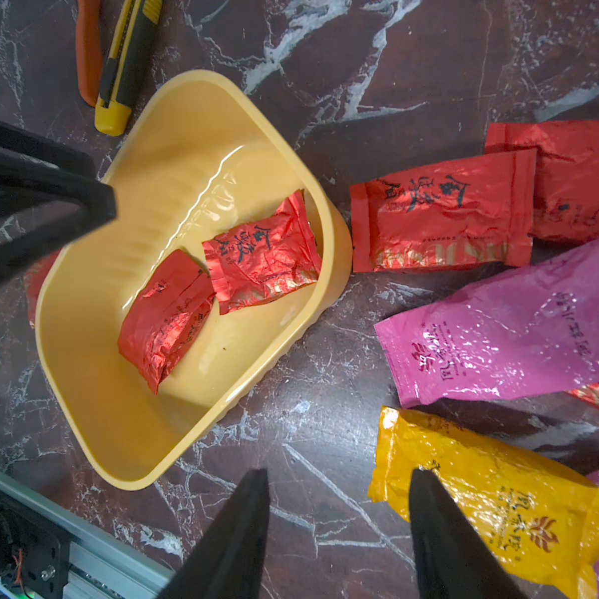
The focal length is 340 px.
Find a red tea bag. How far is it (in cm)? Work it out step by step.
Location: (447, 215)
Edge pixels: (351, 215), (531, 208)
Apparent size = sqrt((531 - 351)^2 + (215 - 208)^2) = 180 px
True size ≈ 10.1 cm
Depth = focal length * true size / apparent size = 340 * 10.1 / 180 = 19.1 cm
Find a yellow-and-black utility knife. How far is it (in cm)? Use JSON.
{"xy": [124, 69], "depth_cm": 28.6}
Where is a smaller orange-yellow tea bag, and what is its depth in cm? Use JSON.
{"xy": [540, 512], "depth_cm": 16.2}
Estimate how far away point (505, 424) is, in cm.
19.8
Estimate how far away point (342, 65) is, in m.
0.230
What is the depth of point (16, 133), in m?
0.157
